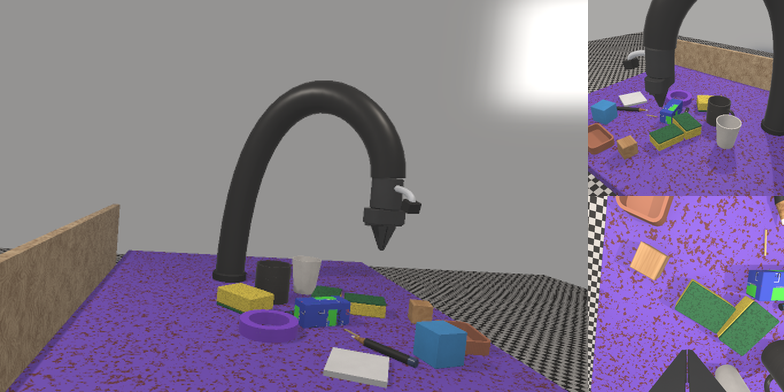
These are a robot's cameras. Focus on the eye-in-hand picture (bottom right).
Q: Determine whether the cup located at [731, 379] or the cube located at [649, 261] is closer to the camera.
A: The cube is closer to the camera.
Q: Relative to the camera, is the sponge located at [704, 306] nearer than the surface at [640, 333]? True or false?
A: True.
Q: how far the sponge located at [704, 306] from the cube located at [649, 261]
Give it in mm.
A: Approximately 116 millimeters.
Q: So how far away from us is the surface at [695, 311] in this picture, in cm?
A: Roughly 21.8 centimeters.
